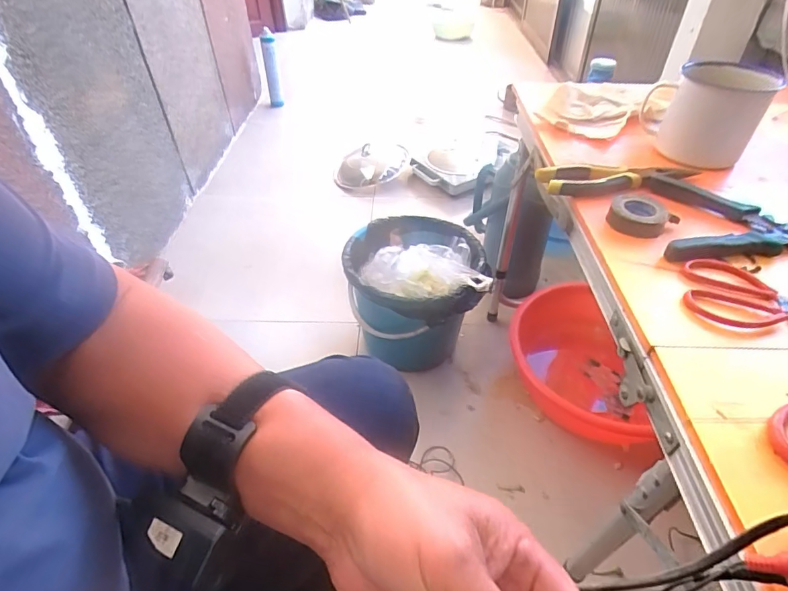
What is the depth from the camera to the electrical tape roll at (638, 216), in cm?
45.7
